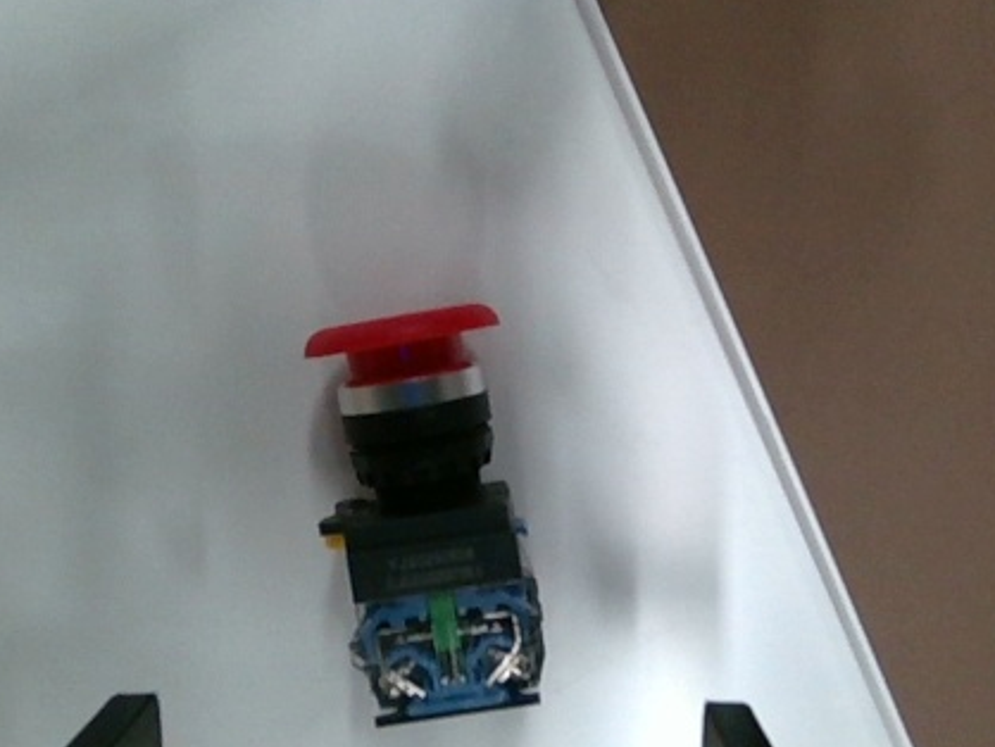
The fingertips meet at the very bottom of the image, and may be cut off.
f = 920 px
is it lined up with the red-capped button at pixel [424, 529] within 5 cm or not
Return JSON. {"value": true}
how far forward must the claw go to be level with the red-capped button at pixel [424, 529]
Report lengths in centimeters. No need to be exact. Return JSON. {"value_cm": 2}
